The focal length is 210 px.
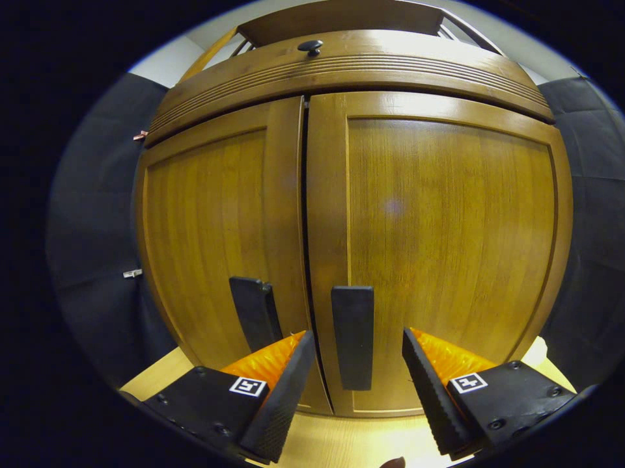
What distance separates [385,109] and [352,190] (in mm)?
82

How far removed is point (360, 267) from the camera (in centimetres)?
15.6

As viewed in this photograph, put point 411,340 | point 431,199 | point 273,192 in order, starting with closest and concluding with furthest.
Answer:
1. point 411,340
2. point 431,199
3. point 273,192

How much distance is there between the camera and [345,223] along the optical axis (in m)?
0.152

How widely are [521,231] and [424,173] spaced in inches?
4.36

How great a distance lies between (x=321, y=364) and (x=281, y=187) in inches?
8.37

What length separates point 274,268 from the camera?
183mm

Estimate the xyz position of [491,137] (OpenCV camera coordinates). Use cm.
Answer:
(14.3, -9.7, 10.7)

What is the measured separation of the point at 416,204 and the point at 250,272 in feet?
0.521

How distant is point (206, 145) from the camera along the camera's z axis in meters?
0.179

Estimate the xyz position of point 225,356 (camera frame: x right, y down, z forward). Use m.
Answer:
(-0.140, 0.198, 0.237)

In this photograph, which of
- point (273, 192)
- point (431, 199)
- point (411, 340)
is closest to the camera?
point (411, 340)

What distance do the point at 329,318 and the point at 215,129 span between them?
238 millimetres

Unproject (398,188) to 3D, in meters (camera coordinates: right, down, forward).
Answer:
(0.061, -0.038, 0.139)

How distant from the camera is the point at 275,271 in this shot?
184mm

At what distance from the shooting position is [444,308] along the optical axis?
0.143 m

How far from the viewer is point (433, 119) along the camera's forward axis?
0.121m

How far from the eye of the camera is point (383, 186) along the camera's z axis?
14.2 cm

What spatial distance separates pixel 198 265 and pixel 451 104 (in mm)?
303

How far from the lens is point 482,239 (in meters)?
0.125

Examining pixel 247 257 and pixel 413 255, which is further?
pixel 247 257

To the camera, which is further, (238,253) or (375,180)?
(238,253)
